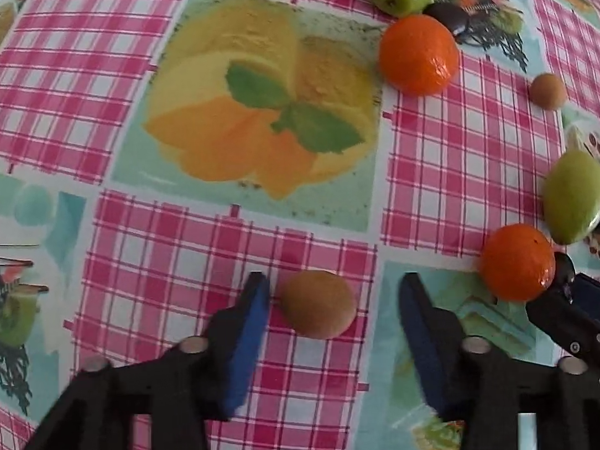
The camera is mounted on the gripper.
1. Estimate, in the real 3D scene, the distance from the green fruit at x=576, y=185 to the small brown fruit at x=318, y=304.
~14.1 cm.
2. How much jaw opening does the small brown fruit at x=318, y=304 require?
~2.6 cm.
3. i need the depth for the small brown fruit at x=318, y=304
~11.4 cm.
